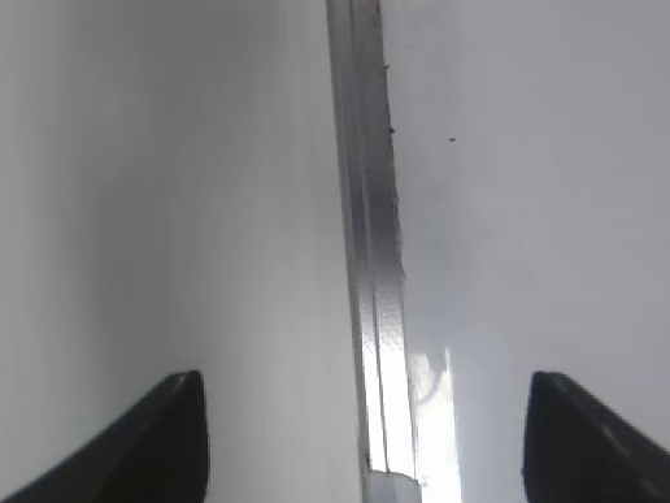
[request] How far away from the viewer does the surface at (44,48) sit?
(1) 39.6 cm (2) 14.0 cm (3) 66.5 cm (4) 23.6 cm
[reply] 4
[request] camera to the surface at (274,493) distance pls
(1) 24.2 cm (2) 14.4 cm
[reply] 1
[request] Could you estimate how far the surface at (160,211) is from the camera?
(1) 23.8 cm (2) 33.6 cm (3) 11.9 cm (4) 16.8 cm
[reply] 1
